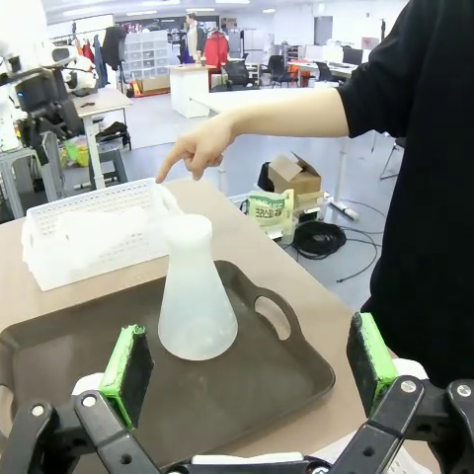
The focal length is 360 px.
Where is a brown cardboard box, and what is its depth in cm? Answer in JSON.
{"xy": [297, 177], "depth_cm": 205.6}
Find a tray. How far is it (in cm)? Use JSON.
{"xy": [200, 405], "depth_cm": 37.4}
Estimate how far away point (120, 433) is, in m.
0.078
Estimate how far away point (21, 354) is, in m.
0.425
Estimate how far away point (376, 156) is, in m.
3.585
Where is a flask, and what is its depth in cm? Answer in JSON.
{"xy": [197, 321], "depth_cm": 39.9}
